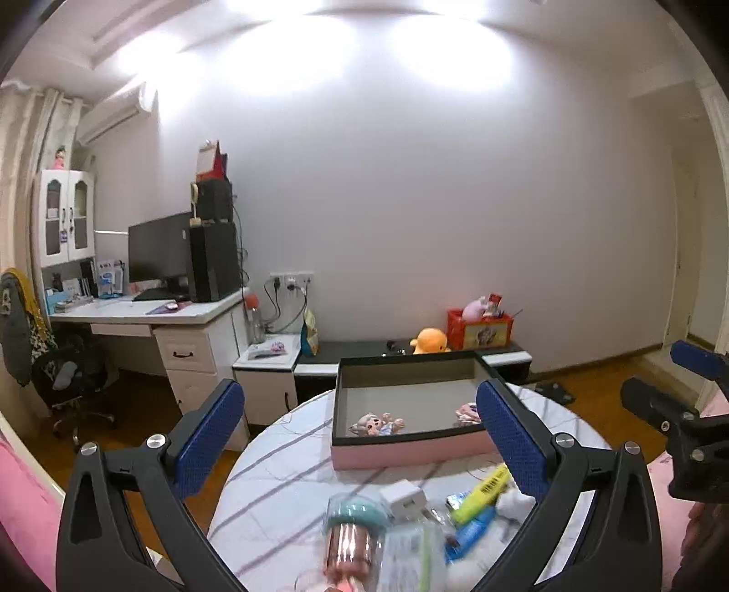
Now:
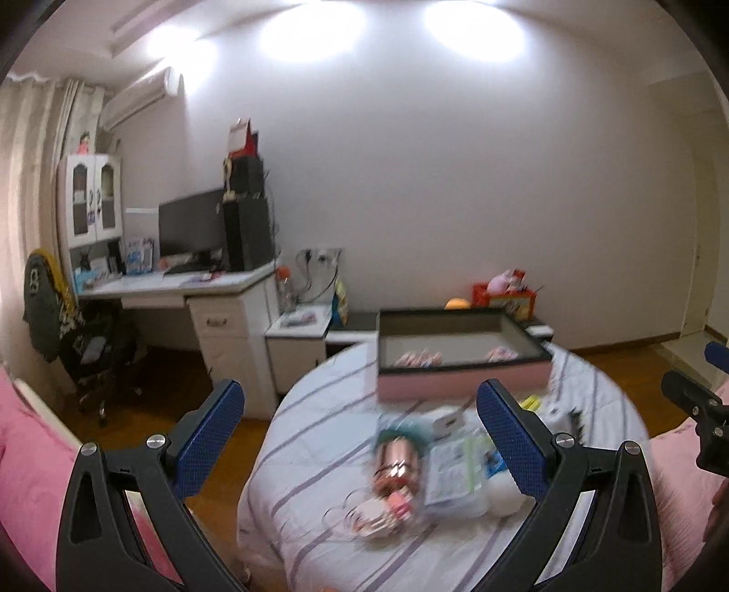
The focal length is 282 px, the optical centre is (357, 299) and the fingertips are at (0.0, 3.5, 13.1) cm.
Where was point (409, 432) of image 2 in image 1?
[360, 519]
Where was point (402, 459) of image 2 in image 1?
[352, 549]
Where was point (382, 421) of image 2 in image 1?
[332, 503]
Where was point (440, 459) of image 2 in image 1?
[394, 549]
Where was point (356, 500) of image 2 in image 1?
[307, 581]
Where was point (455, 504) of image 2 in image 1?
out of view
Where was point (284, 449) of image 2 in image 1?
[234, 522]
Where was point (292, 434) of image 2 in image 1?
[241, 506]
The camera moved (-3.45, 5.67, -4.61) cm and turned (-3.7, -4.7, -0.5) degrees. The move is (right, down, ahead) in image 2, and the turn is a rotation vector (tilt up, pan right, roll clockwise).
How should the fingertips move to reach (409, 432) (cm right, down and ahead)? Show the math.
Match in image 1: (360, 519)
Lens distortion: too large to triangulate
Estimated depth ≈ 26.4 cm
Right of the camera ≈ 5.4 cm
Down from the camera ≈ 13.8 cm
Offset = (right, down, depth) - fingertips = (5.4, 13.8, 26.4) - (0.0, 3.5, 13.1) = (5.4, 10.3, 13.3) cm
Between the fingers? no
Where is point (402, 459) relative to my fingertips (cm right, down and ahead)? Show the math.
Match in image 1: (352, 549)
Lens distortion: too large to triangulate
Estimated depth ≈ 23.4 cm
Right of the camera ≈ 4.3 cm
Down from the camera ≈ 15.2 cm
Offset = (right, down, depth) - fingertips = (4.3, 15.2, 23.4) - (0.0, 3.5, 13.1) = (4.3, 11.7, 10.3) cm
Between the fingers? no
